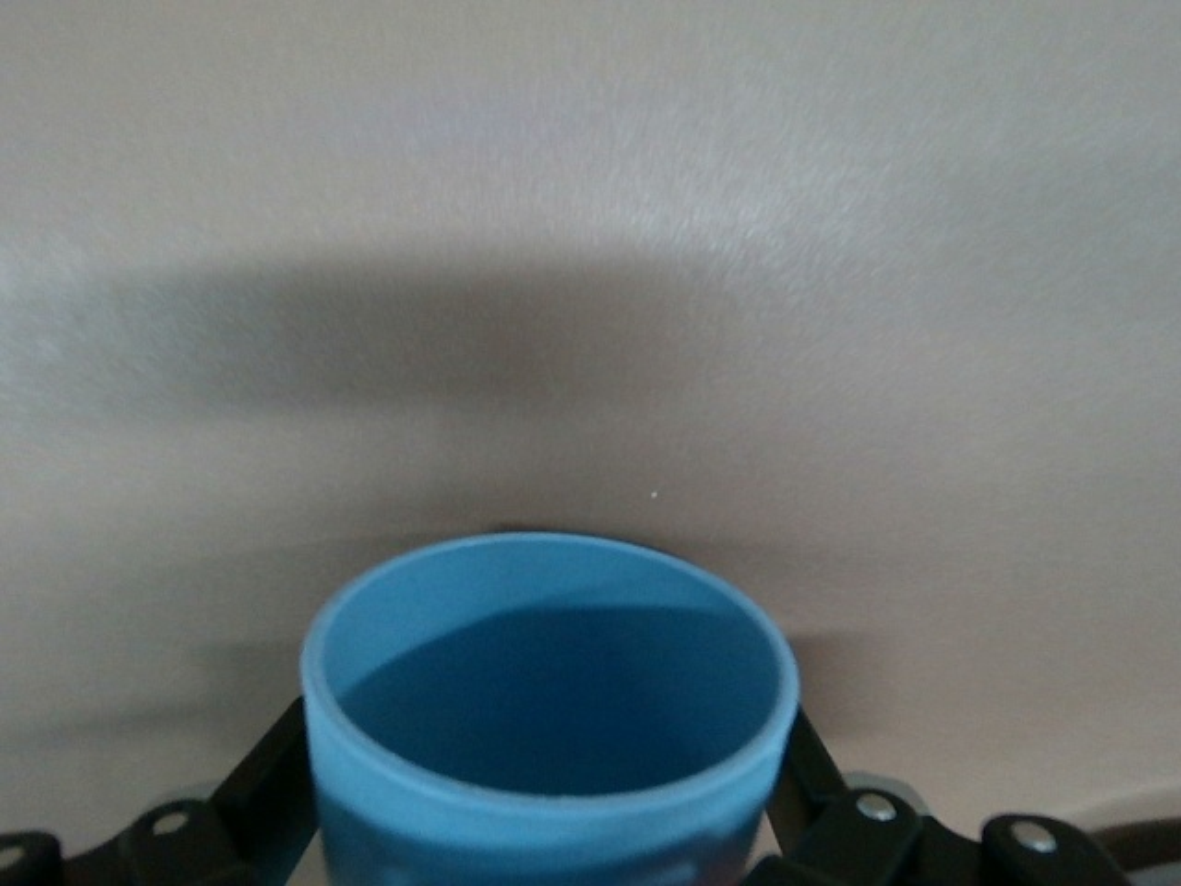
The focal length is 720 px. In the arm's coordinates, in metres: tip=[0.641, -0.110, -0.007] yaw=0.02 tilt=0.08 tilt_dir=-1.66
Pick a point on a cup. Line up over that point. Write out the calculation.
Cup: at (550, 728)
Going straight down, the gripper lands at: (548, 705)
Offset right in the image ~ 0.001 m
Offset up in the image ~ -0.001 m
Image right, in the arm's axes = (cos(yaw), sin(yaw)) = (cos(0.02), sin(0.02)) = (1.000, 0.020)
Image up, in the arm's axes = (-sin(yaw), cos(yaw)) = (-0.020, 1.000)
Move = offset right * image right + offset up * image up = 0.001 * (1.000, 0.020) + (-0.001) * (-0.020, 1.000) = (0.001, -0.001) m
New position = tip + move = (0.641, -0.110) + (0.001, -0.001) = (0.642, -0.111) m
Distance to move = sqrt(0.001**2 + (-0.001)**2) = 0.001 m
Already lined up (within 0.02 m)? 0.001 < 0.02, so yes
